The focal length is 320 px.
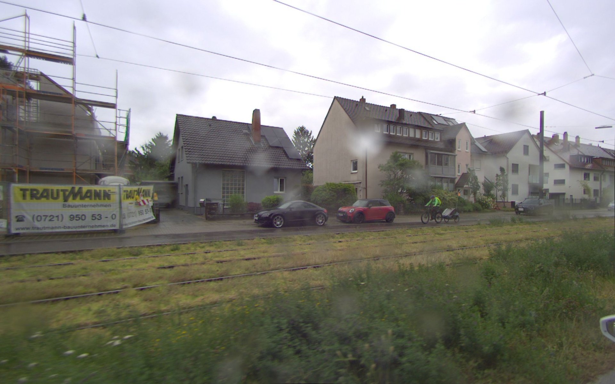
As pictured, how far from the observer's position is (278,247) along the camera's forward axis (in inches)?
359

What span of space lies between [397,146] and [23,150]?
2968 cm

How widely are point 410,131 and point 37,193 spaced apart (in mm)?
31742

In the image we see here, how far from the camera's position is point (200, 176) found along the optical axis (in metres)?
23.0

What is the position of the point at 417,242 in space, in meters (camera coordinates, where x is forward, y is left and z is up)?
(10.25, -3.50, -1.50)

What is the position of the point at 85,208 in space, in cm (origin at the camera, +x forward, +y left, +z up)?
(1267, 903, -56)

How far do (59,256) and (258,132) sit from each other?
67.8 feet

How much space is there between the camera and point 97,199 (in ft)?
42.2

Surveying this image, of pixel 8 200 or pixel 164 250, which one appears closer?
pixel 164 250

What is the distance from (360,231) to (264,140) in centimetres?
1736

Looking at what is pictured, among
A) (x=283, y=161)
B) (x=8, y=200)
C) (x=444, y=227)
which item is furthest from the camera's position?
(x=283, y=161)

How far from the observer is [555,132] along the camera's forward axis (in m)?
58.5

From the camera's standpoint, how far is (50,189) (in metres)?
12.1

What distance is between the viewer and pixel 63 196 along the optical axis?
12.4 m

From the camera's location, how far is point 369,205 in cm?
1916

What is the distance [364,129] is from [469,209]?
510 inches

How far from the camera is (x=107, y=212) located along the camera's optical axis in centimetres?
1304

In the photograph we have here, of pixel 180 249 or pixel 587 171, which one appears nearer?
pixel 180 249

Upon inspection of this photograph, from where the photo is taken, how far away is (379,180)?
31.8 meters

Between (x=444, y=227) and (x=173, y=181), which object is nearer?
(x=444, y=227)

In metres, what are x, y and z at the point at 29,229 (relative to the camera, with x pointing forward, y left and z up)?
(11.77, 10.45, -1.25)

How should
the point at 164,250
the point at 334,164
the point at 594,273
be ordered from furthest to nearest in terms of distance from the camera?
the point at 334,164 > the point at 164,250 > the point at 594,273

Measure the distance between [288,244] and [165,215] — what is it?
12885 millimetres
